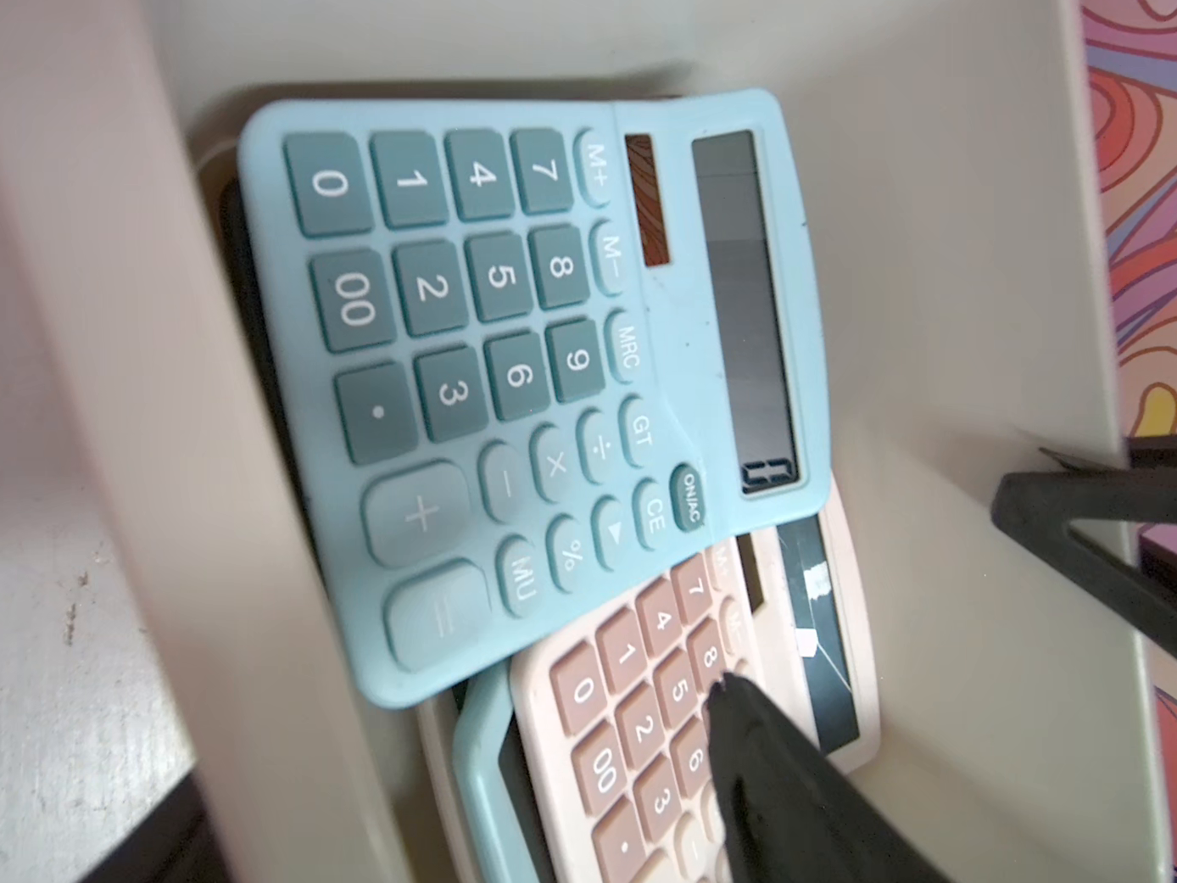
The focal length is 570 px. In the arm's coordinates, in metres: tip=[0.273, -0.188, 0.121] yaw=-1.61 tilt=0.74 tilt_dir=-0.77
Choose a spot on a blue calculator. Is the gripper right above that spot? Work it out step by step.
Blue calculator: at (536, 277)
Where the gripper would land: (454, 666)
Gap right in the image ~ 0.023 m
Gap up in the image ~ 0.076 m
Image right, in the arm's axes = (cos(yaw), sin(yaw)) = (cos(-1.61), sin(-1.61)) = (-0.039, -0.999)
Image up, in the arm's axes = (-sin(yaw), cos(yaw)) = (0.999, -0.039)
Move = gap right * image right + gap up * image up = 0.023 * (-0.039, -0.999) + 0.076 * (0.999, -0.039) = (0.075, -0.026) m
Goal = tip + move = (0.273, -0.188) + (0.075, -0.026) = (0.348, -0.214) m
Length of the move = sqrt(0.075**2 + (-0.026)**2) = 0.079 m
Lined up (within 0.02 m)? 0.079 >= 0.02, so no
